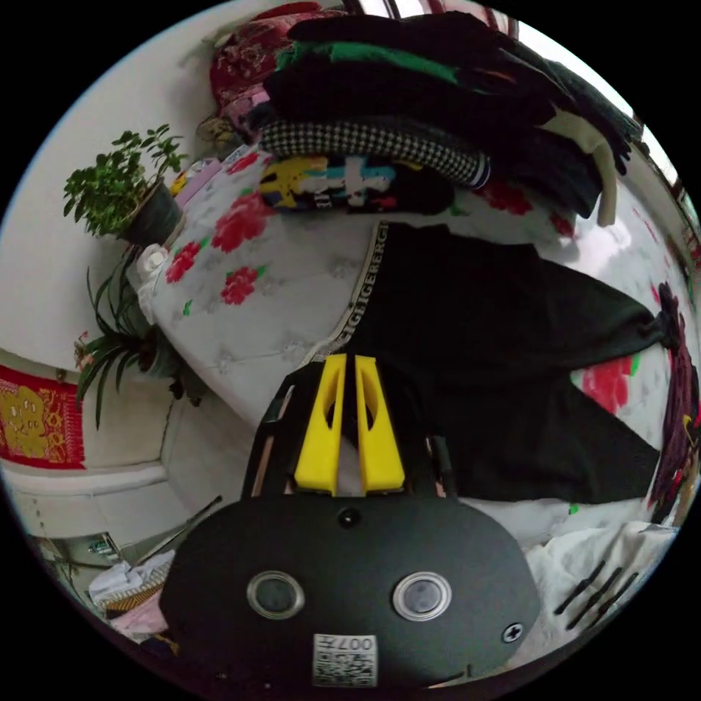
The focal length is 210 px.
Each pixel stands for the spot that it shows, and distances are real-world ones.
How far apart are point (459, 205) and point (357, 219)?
0.702ft

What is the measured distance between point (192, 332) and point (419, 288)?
45.9 centimetres

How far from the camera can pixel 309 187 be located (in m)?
0.30

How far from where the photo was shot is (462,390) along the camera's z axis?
25.3 cm

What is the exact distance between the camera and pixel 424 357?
10.83 inches

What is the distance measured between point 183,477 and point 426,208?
254.6cm

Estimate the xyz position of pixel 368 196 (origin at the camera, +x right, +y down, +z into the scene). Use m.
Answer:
(0.030, -0.272, 0.308)

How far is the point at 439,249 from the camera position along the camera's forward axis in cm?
30.7

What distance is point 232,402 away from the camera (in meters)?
0.33

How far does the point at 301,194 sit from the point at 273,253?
5.03 inches

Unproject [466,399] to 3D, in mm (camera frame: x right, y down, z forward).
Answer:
(158, 66, 250)

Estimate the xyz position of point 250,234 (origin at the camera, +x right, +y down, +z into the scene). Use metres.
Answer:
(-0.235, -0.274, 0.411)

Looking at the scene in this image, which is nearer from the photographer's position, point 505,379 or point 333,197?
point 505,379

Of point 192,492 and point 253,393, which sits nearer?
point 253,393

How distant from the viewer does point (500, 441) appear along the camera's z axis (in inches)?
8.71

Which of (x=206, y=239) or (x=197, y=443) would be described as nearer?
(x=206, y=239)

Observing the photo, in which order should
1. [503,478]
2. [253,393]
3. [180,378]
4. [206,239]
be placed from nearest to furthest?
[503,478], [253,393], [206,239], [180,378]

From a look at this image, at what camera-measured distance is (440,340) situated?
0.899ft

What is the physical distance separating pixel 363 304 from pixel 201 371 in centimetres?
34.3

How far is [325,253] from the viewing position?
353mm

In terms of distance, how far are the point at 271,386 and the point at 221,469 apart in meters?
1.62

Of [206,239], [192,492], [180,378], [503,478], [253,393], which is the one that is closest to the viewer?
[503,478]

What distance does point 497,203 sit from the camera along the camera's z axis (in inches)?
12.40
